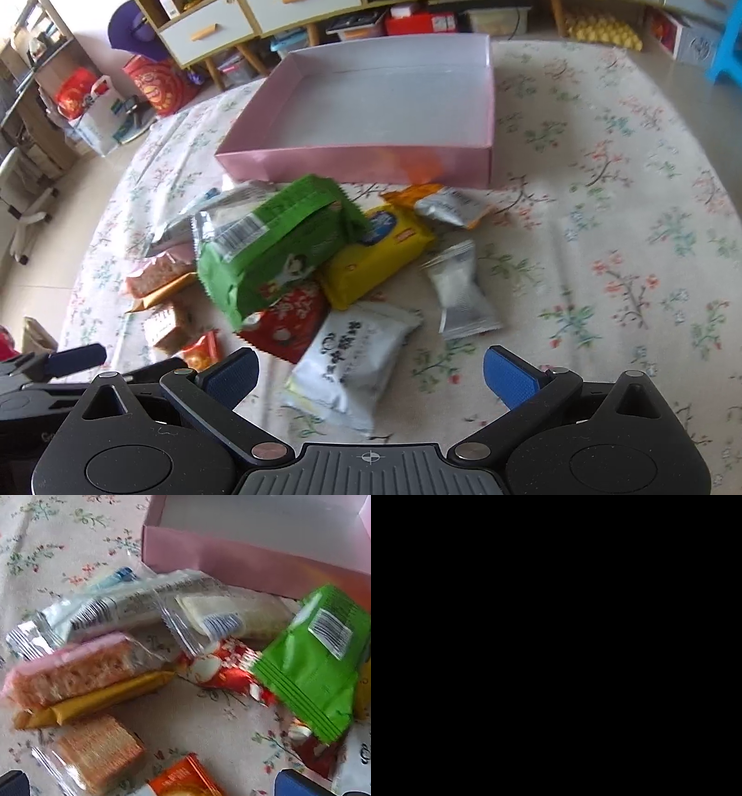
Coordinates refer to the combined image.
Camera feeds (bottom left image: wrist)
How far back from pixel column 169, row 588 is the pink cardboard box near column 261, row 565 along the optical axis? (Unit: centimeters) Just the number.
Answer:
4.5
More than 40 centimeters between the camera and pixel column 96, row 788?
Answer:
no
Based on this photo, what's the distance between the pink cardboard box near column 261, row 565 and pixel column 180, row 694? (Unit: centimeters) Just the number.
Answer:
12.3
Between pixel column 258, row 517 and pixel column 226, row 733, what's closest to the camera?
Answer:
pixel column 226, row 733
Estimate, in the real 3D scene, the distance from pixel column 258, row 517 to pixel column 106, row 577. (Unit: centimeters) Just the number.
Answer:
19.3
